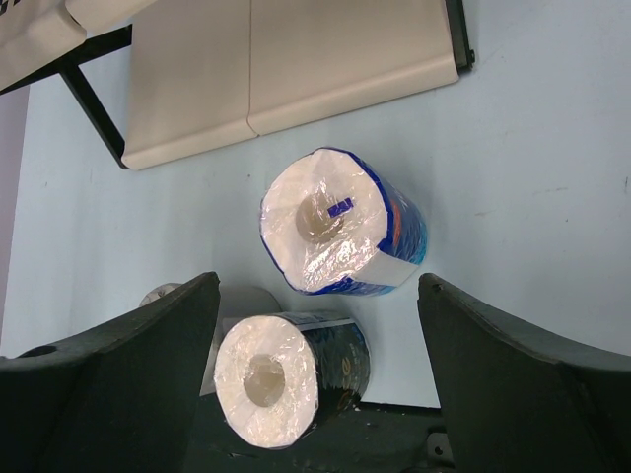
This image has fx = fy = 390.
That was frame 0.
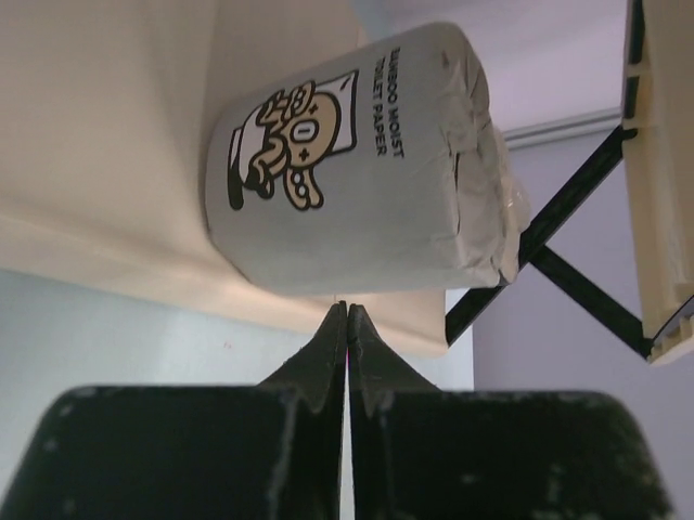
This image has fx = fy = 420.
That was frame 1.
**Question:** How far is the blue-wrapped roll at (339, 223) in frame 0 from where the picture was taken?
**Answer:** About 26.6 centimeters

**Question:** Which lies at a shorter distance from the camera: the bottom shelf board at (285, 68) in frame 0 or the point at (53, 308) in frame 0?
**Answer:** The bottom shelf board at (285, 68) in frame 0

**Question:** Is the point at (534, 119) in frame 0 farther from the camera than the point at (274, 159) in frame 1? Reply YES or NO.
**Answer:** YES

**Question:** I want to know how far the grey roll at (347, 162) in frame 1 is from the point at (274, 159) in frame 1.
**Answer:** About 3.4 centimeters

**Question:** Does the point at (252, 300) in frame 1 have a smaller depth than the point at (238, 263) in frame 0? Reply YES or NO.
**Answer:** YES

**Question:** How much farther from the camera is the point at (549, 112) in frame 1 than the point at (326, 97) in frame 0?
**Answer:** 26.4 centimeters

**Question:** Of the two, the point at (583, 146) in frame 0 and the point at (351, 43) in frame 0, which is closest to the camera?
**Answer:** The point at (583, 146) in frame 0

